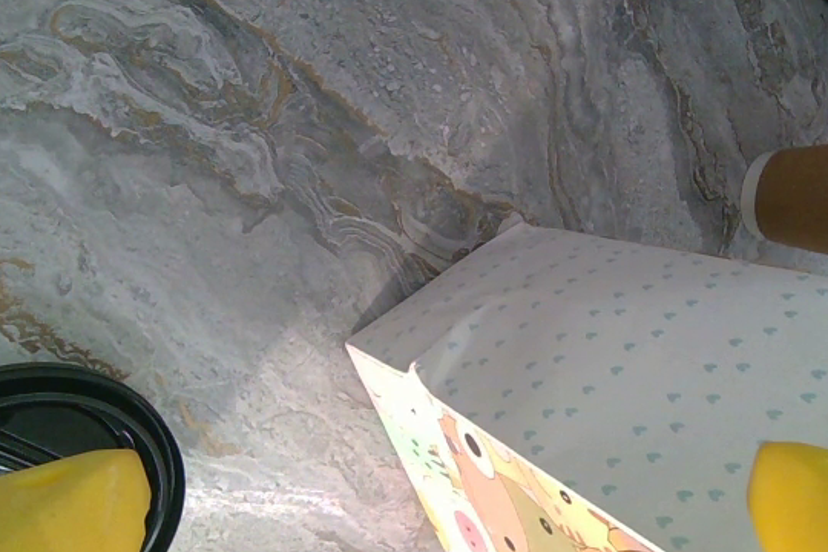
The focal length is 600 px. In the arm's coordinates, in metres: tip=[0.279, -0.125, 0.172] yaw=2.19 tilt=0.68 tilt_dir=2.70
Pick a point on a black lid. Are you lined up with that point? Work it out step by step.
Black lid: pixel (9, 417)
Going straight down, the gripper lands at: (196, 301)
Offset right in the picture: about -0.060 m
Offset up in the picture: about -0.027 m
Picture right, in the arm's axes = (cos(yaw), sin(yaw)) = (cos(2.19), sin(2.19)) = (-0.580, 0.814)
Picture up, in the arm's axes = (-sin(yaw), cos(yaw)) = (-0.814, -0.580)
Move = offset right * picture right + offset up * picture up = -0.060 * (-0.580, 0.814) + (-0.027) * (-0.814, -0.580) = (0.057, -0.033) m
Goal = tip + move = (0.279, -0.125) + (0.057, -0.033) = (0.336, -0.158) m
Distance to move = sqrt(0.057^2 + (-0.033)^2) = 0.066 m
Lined up (within 0.02 m)? 0.066 >= 0.02, so no
